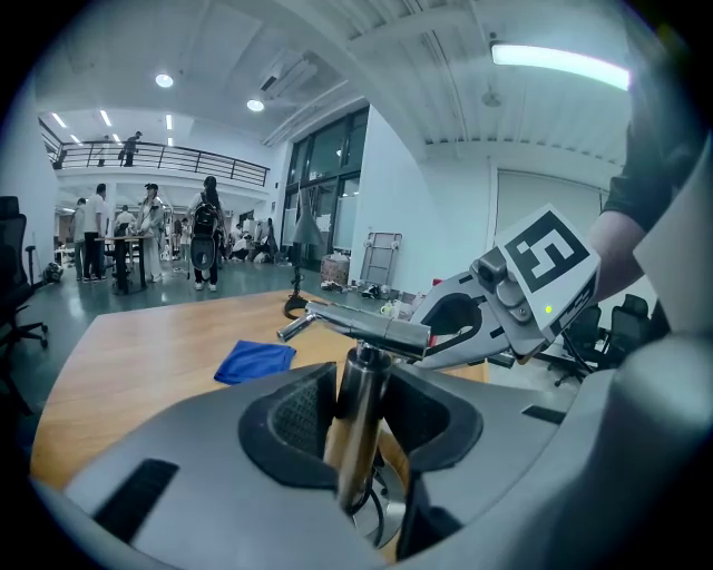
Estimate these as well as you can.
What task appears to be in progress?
Handling a shiny metal fixture with grippers.
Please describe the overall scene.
The view shows a large indoor space with white walls, ceiling lights and an upper level behind a railing. In the foreground, gripper jaws hold a shiny metal object near a wooden table, while another device bearing a black-and-white marker is beside it. Several people are standing in the background.
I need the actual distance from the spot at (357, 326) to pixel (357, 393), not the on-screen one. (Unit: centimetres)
4 centimeters.
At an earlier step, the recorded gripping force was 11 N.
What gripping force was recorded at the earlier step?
The recorded gripping force was 11 N.
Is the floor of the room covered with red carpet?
No, it is not.
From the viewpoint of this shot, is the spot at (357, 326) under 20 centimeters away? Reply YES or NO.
YES.
